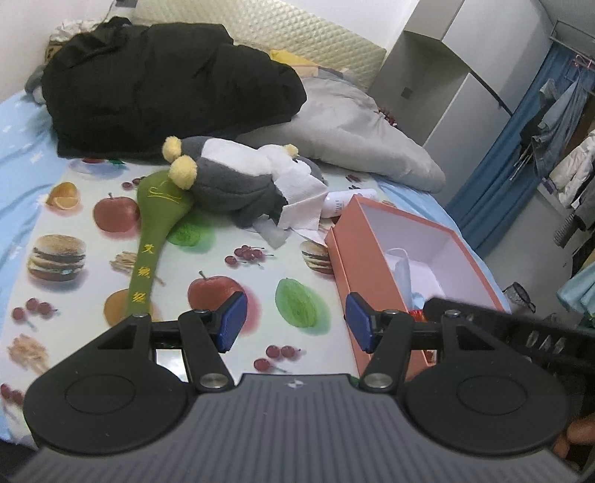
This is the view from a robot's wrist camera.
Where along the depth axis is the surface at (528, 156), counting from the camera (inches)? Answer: It's roughly 55.1 inches from the lens.
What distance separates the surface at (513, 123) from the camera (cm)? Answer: I'd say 173.8 centimeters.
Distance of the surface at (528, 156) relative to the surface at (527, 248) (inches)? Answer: I get 31.6 inches.
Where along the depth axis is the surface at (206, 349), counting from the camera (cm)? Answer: Around 7.4 centimeters.
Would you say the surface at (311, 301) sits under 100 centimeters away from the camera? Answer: yep
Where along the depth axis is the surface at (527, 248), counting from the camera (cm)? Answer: 173.4 centimeters from the camera.
